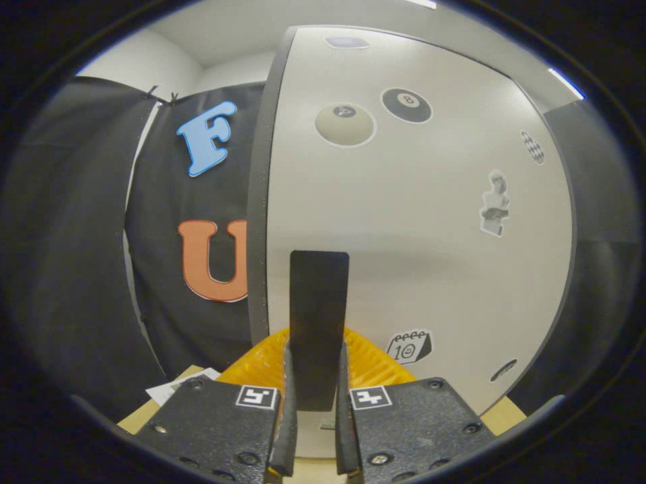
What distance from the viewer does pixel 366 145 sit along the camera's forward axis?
0.498 ft

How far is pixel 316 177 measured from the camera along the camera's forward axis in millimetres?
152

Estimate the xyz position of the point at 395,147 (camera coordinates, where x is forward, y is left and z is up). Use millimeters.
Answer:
(152, -57, 85)

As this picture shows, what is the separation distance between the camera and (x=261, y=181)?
0.152 metres

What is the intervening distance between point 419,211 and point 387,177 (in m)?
0.037

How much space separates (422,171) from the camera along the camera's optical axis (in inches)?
5.96

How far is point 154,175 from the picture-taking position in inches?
28.33

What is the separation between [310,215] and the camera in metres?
0.152

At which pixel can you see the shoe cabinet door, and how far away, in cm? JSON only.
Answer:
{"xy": [416, 222], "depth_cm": 15.3}

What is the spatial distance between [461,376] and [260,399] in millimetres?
222

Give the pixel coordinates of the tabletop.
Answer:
[146,417]

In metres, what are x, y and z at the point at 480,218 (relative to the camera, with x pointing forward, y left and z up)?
(0.151, -0.133, 0.024)

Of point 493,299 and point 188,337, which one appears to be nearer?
point 493,299

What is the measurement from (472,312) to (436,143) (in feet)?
0.559

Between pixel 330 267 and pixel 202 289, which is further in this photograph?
pixel 202 289

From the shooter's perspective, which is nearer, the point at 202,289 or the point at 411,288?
the point at 411,288

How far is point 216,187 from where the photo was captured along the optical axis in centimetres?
71.0

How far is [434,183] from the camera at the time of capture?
15.1 centimetres

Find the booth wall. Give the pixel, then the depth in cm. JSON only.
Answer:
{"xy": [173, 235], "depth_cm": 71.1}

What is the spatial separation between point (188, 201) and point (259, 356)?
32.12 inches
